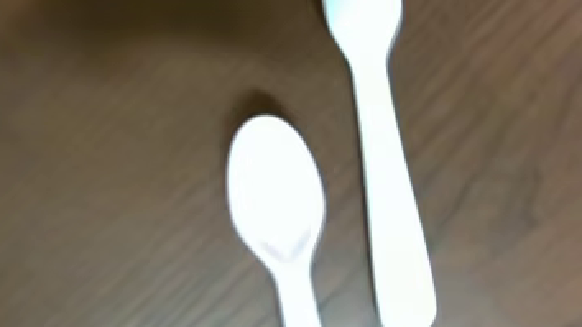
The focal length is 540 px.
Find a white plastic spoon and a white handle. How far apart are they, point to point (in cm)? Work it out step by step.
White plastic spoon: at (275, 186), depth ≈ 19.5 cm
White handle: at (403, 278), depth ≈ 20.4 cm
Difference across the image ≈ 6.0 cm
Depth difference = 20.4 - 19.5 = 0.9 cm
Total distance = √(difference across the image² + depth difference²) = √(6.0² + 0.9²) = 6.1 cm
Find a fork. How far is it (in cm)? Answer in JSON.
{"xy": [374, 20], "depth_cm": 17.6}
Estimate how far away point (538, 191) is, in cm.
19.9
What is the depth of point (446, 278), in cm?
20.6
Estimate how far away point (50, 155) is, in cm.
19.4
